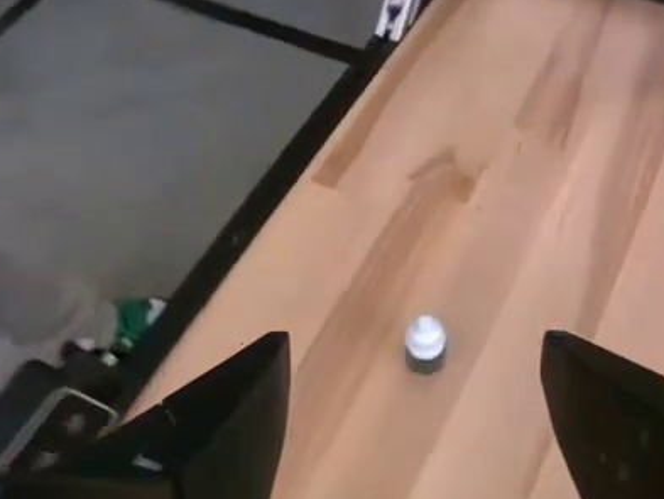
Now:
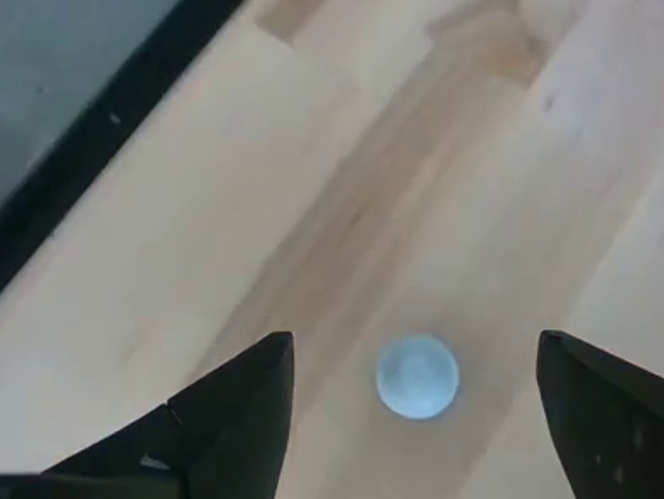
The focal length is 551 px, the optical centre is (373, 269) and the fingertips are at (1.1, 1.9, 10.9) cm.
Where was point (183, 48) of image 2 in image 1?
[272, 197]
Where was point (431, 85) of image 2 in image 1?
[414, 205]
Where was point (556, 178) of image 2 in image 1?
[486, 246]
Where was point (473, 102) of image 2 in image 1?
[438, 212]
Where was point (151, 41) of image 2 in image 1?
[248, 200]
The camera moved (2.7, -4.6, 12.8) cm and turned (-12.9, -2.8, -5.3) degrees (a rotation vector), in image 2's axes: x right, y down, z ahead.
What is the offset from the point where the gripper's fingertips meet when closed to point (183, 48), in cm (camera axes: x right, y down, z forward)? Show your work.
Same point in image 1: (272, 197)
Lens distortion: small
Corrected for the turn = (272, 197) rotated by (12.9, 2.8, 5.3) degrees = (308, 57)
Parallax in x = 308 - 183 = 125 px
Pixels from centre = 308 - 373 = -65 px
Depth = (focal length * move right - pixels from centre * move ahead) / parallax = (551 * 2.7 - (-65) * 12.8) / 125 = (1487.7 - (-832)) / 125 = 2319.7 / 125 = 18.6 cm
Right of the camera = (x - centre x) * depth / focal length = (183 - 373) * 18.6 / 551 = -6.4 cm
Down from the camera = (y - centre y) * depth / focal length = (48 - 269) * 18.6 / 551 = -7.5 cm
From the fingertips = (right, down, depth) - fingertips = (-6.4, -7.5, 18.6) - (1.1, 1.9, 10.9) = (-7.5, -9.4, 7.7) cm
Between the fingers? no
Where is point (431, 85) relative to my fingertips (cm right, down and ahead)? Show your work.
Same point in image 1: (414, 205)
Lens distortion: small
Corrected for the turn = (414, 205) rotated by (12.9, 2.8, 5.3) degrees = (456, 79)
Parallax in x = 456 - 431 = 25 px
Pixels from centre = 456 - 373 = 83 px
Depth = (focal length * move right - pixels from centre * move ahead) / parallax = (551 * 2.7 - 83 * 12.8) / 25 = (1487.7 - 1062.4) / 25 = 425.3 / 25 = 17.0 cm
Right of the camera = (x - centre x) * depth / focal length = (431 - 373) * 17.0 / 551 = 1.8 cm
Down from the camera = (y - centre y) * depth / focal length = (85 - 269) * 17.0 / 551 = -5.7 cm
From the fingertips = (right, down, depth) - fingertips = (1.8, -5.7, 17.0) - (1.1, 1.9, 10.9) = (0.7, -7.6, 6.1) cm
Between the fingers? no
